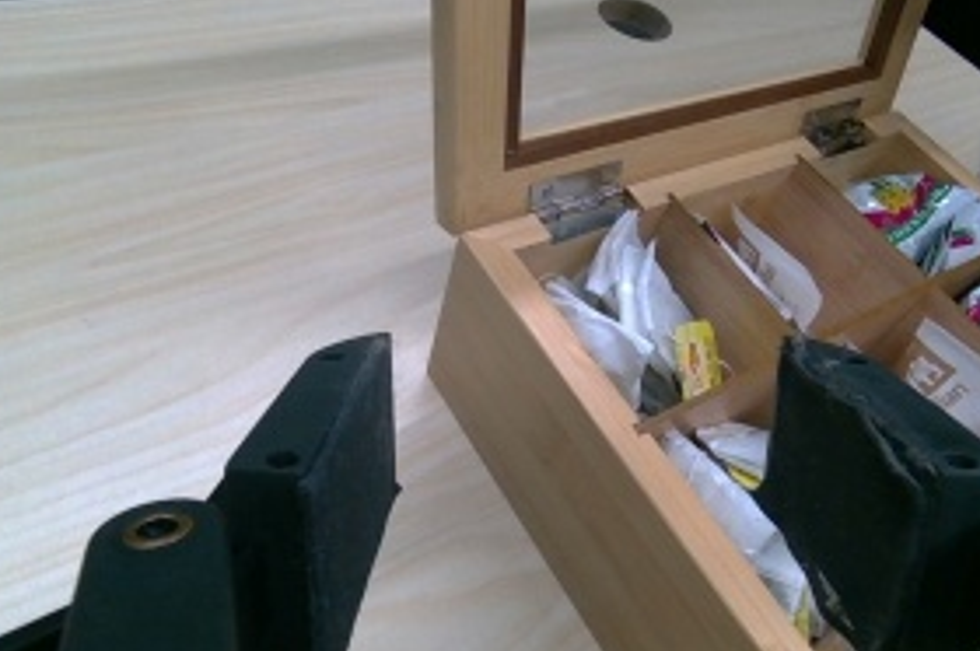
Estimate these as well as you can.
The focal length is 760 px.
camera fixed. does the wooden tea box at (642, 127) move left or right to get centred horizontally? Answer: left
Is the hinge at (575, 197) narrow enough to fit in a gripper that opens to 0.03 m? True or false? Answer: true
